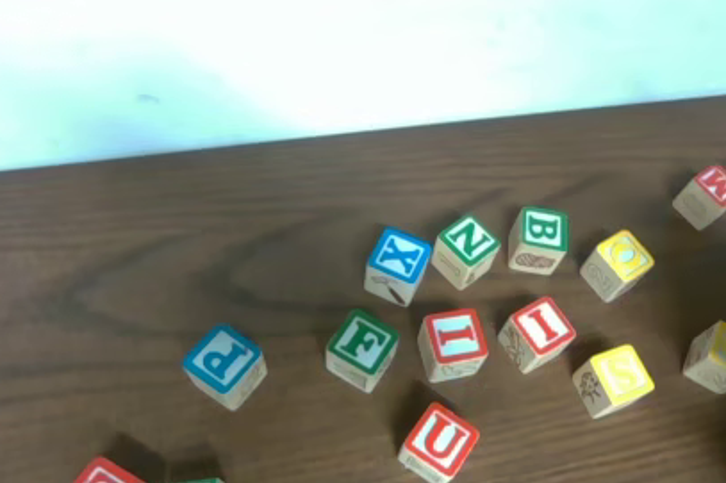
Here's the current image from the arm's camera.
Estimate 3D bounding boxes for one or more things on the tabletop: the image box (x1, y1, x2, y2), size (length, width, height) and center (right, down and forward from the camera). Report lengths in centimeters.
wooden letter block: [184, 324, 268, 410]; [3.3, 3.2, 3.2]; [-7.2, 7.1, 31.4] cm
wooden letter block: [326, 310, 398, 394]; [3.3, 3.2, 3.1]; [0.0, 6.4, 32.3] cm
wooden letter block: [417, 308, 489, 383]; [3.5, 3.2, 3.2]; [4.9, 6.2, 32.7] cm
wooden letter block: [573, 344, 655, 419]; [3.2, 3.2, 3.2]; [14.5, 8.3, 32.0] cm
wooden letter block: [498, 296, 576, 374]; [3.2, 3.1, 3.1]; [10.2, 5.8, 33.4] cm
wooden letter block: [364, 228, 432, 307]; [3.3, 3.2, 3.2]; [2.1, 1.8, 35.4] cm
wooden letter block: [432, 216, 499, 291]; [3.3, 3.1, 3.2]; [6.4, 1.0, 36.2] cm
wooden letter block: [508, 207, 569, 274]; [3.5, 3.2, 3.2]; [11.1, 0.2, 37.0] cm
wooden letter block: [580, 230, 655, 303]; [3.2, 3.1, 3.2]; [16.4, 1.8, 36.3] cm

